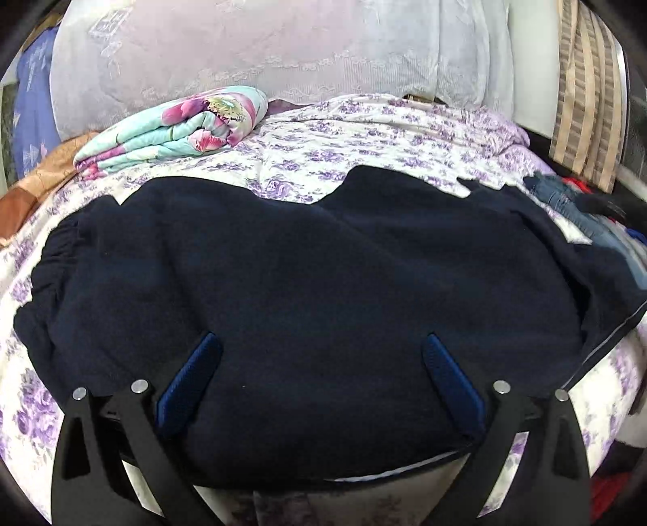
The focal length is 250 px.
Which is nearer in depth, the folded floral blanket or the point at [284, 76]? The folded floral blanket.
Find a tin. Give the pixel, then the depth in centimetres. Tin not visible.
